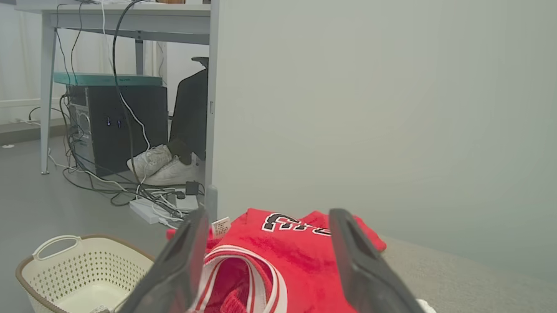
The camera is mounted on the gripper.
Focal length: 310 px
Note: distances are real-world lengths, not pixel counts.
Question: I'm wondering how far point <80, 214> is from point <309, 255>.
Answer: 49.5 inches

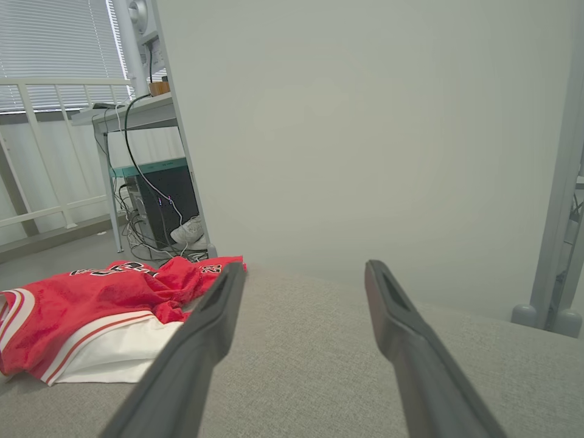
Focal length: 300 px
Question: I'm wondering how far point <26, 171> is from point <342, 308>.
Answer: 106.4 inches

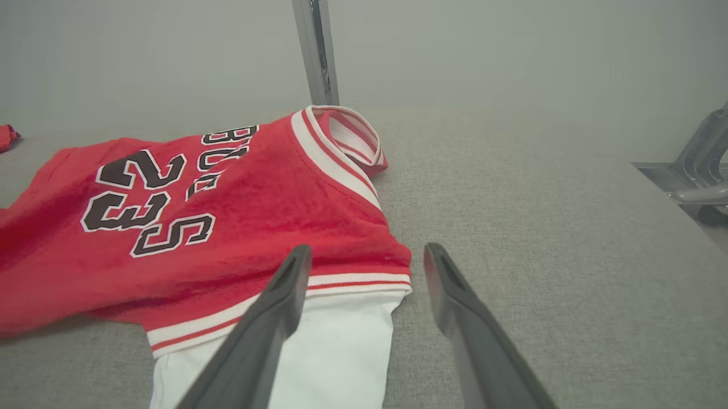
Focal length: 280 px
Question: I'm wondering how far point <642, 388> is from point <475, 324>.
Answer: 5.8 inches

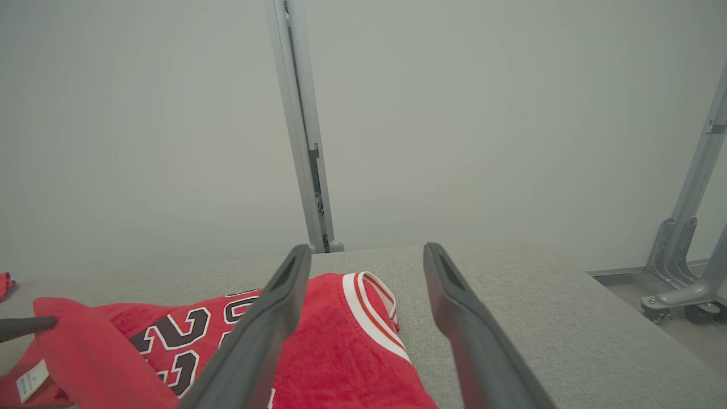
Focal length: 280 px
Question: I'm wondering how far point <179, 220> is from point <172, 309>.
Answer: 19.7 inches

